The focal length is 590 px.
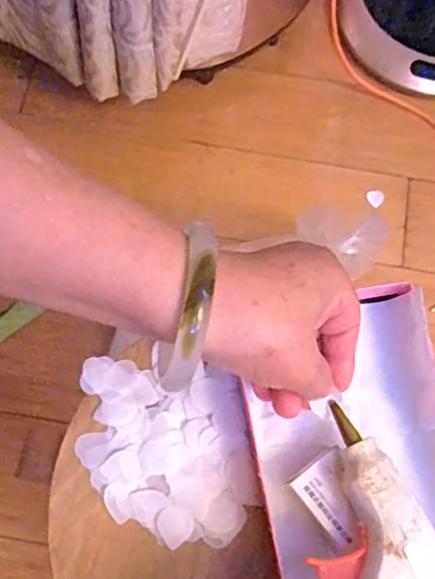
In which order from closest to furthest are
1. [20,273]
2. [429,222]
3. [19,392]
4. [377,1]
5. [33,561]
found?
[20,273]
[33,561]
[19,392]
[429,222]
[377,1]

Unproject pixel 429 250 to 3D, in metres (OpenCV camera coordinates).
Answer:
(0.262, -0.047, 0.739)

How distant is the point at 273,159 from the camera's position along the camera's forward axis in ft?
2.57

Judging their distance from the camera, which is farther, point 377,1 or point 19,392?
point 377,1

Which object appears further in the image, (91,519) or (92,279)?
(91,519)

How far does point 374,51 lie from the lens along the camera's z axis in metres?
0.82

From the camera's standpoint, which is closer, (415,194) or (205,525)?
(205,525)

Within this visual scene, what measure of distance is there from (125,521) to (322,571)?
4.46 inches

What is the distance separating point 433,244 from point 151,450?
0.53 m

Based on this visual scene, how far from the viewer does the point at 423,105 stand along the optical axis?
2.646 feet

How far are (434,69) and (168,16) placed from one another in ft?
1.27

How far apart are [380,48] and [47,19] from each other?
1.451ft

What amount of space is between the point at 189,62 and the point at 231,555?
0.54m

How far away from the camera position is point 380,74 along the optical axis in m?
0.81

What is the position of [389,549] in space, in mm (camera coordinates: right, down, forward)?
(85, 129, 284)

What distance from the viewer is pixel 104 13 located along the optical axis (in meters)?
0.58

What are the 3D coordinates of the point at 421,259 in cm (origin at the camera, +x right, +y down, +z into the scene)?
(25.1, -3.5, 73.6)

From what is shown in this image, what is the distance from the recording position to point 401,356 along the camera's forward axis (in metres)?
0.35

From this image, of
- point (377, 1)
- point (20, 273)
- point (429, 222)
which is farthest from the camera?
point (377, 1)

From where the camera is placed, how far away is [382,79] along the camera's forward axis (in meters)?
0.81

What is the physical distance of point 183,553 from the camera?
1.055 feet

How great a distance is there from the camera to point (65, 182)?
9.10 inches

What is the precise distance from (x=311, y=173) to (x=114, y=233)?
0.58 m
